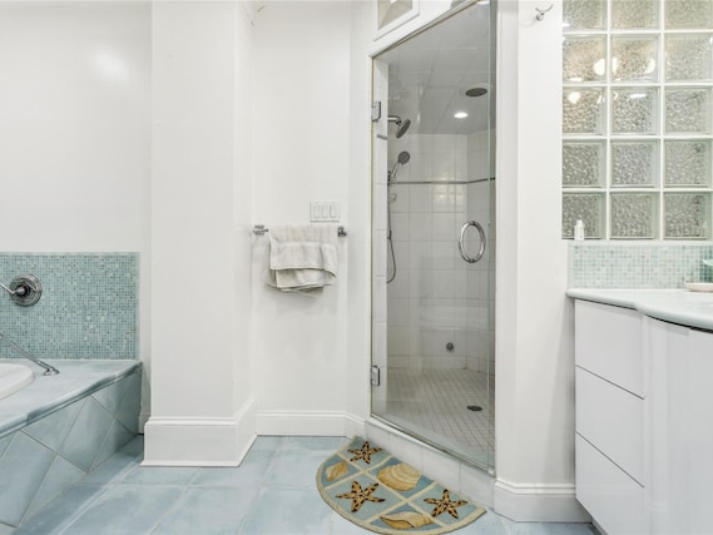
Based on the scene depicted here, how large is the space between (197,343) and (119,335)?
1.97 feet

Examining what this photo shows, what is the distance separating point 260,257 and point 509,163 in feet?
4.22

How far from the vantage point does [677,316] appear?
2.65 feet

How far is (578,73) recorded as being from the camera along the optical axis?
4.48 ft

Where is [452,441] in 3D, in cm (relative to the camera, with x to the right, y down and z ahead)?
(40, 73, 152)

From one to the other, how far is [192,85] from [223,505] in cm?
176

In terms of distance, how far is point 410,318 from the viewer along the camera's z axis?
6.16 feet

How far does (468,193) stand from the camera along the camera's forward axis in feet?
5.30

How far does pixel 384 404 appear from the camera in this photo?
182 centimetres

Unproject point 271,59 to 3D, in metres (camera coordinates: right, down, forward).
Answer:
(-0.45, -1.11, 1.97)

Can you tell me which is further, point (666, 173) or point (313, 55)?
point (313, 55)

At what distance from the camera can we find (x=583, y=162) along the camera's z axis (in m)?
1.39

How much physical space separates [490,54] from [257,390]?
74.5 inches

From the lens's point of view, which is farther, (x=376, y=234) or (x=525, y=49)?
(x=376, y=234)

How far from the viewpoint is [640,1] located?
1374mm

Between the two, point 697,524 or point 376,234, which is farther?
point 376,234

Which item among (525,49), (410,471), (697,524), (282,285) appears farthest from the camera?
(282,285)

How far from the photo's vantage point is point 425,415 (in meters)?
1.70

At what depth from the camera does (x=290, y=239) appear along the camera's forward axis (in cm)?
188

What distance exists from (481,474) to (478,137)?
1.34m

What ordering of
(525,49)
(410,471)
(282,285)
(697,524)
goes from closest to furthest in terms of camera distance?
(697,524), (525,49), (410,471), (282,285)

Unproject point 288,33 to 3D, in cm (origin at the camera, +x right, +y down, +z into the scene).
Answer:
(-36, -125, 197)

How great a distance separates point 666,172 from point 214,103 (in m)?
1.89
